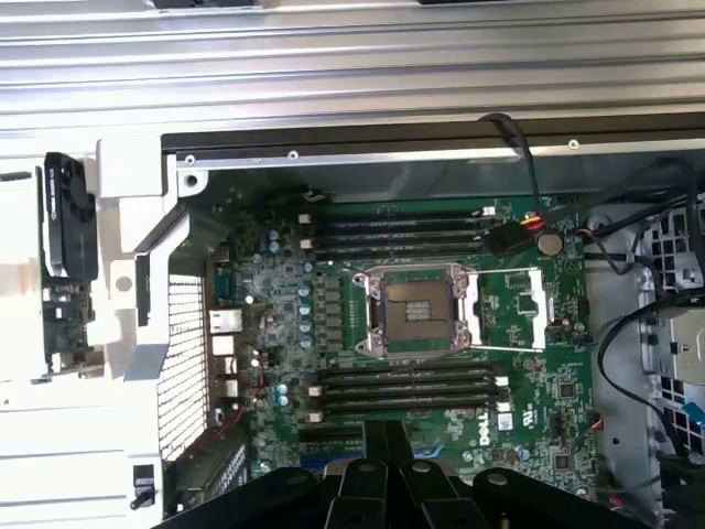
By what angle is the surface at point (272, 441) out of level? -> 1°
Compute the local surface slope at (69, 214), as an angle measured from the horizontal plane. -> 85°
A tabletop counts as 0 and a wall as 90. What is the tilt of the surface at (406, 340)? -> 2°
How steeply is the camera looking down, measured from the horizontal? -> 87°
